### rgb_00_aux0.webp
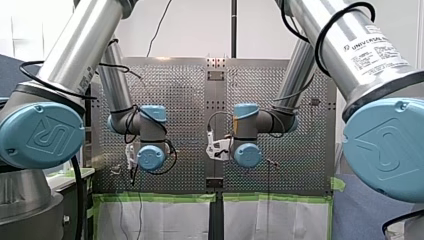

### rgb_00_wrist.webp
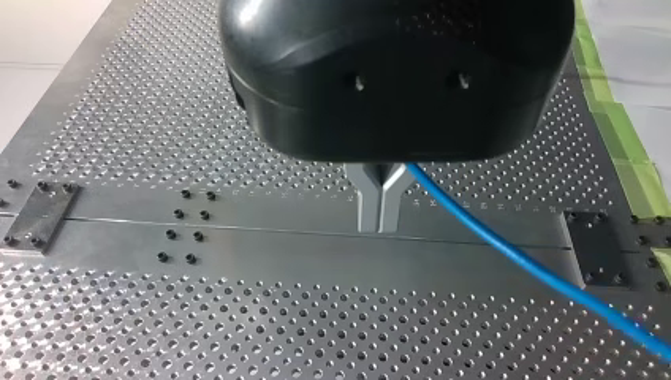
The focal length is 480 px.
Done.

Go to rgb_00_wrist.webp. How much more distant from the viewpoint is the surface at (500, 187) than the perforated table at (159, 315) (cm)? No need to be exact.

11 cm

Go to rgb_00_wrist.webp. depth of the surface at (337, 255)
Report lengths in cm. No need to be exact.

53 cm

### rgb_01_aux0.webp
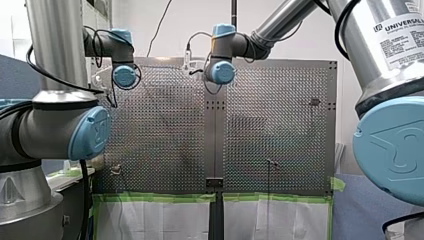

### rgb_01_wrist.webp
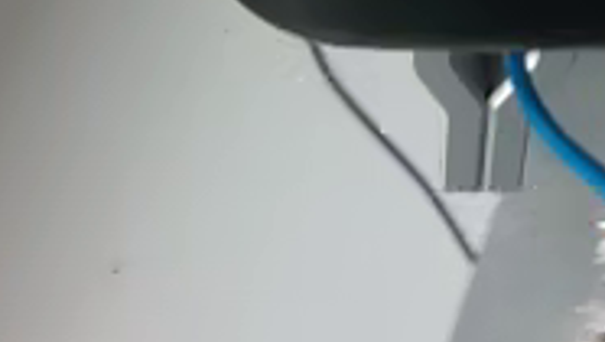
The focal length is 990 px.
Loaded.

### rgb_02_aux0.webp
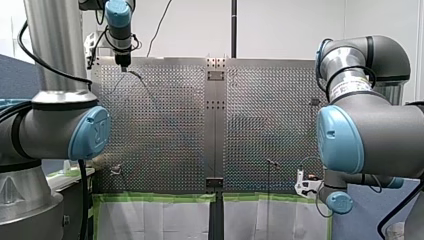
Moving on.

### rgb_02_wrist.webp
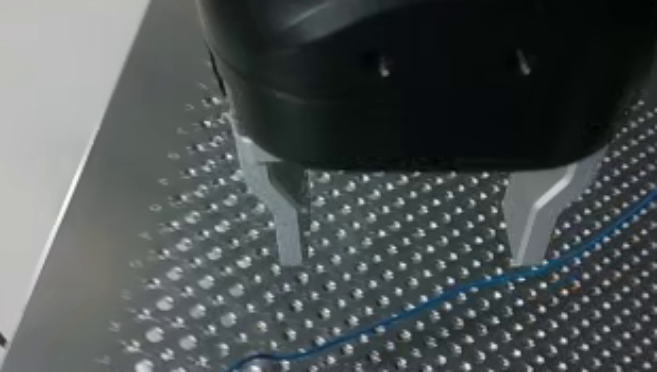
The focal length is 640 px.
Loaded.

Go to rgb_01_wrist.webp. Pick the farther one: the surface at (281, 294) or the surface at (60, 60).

The surface at (60, 60)

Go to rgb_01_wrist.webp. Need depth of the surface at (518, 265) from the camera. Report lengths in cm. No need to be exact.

38 cm

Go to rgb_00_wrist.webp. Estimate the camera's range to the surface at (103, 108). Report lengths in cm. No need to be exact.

68 cm

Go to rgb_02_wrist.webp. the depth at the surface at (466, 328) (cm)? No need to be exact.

46 cm

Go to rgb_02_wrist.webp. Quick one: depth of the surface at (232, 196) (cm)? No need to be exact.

45 cm

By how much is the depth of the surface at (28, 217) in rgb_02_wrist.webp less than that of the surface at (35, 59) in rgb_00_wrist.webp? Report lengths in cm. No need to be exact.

142 cm

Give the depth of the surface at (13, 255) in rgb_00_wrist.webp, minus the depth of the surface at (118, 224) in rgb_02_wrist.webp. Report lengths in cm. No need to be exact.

11 cm

